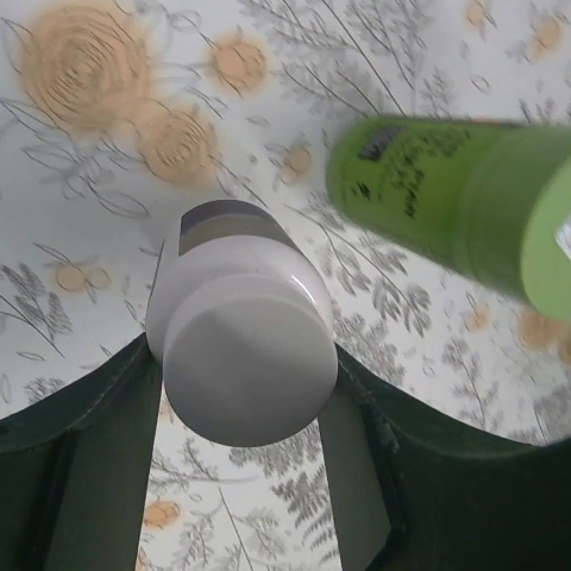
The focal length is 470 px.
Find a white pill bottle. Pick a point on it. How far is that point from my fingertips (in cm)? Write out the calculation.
Where the fingertips would meet: pixel (238, 346), depth ≈ 14.9 cm
White pill bottle: pixel (240, 336), depth ≈ 10.3 cm
Forward = object depth − fingertip depth = 10.3 − 14.9 = -4.6 cm
Right of the fingertips ≈ 0.1 cm
Down from the fingertips ≈ -0.8 cm
Total distance = √(forward² + right² + down²) = √((-4.6)² + 0.1² + (-0.8)²) = 4.7 cm
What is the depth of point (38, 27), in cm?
15.4
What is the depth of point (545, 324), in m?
0.278
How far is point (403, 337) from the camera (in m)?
0.250
